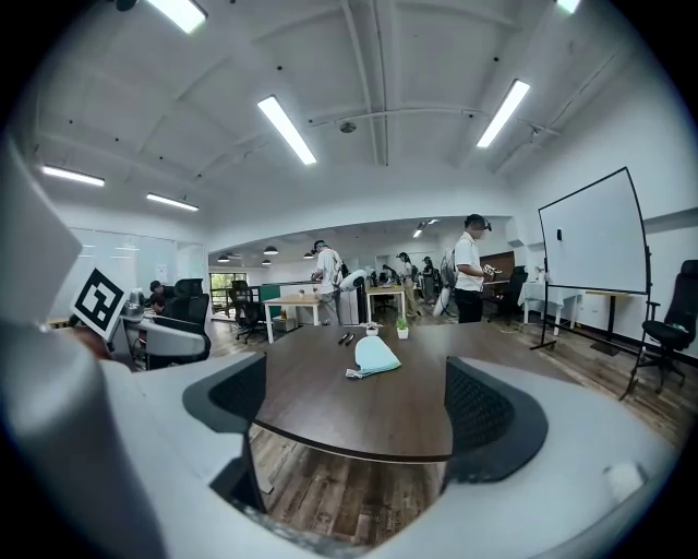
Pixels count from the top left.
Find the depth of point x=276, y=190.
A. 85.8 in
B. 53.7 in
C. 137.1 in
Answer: C
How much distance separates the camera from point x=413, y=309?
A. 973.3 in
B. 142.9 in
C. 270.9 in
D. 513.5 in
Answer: B
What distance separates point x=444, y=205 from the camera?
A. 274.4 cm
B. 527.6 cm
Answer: A
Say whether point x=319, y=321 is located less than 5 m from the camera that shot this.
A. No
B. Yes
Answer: B
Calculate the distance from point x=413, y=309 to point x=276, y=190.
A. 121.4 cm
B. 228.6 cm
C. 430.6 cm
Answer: C
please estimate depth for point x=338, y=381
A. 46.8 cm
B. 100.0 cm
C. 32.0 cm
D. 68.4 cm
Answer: A
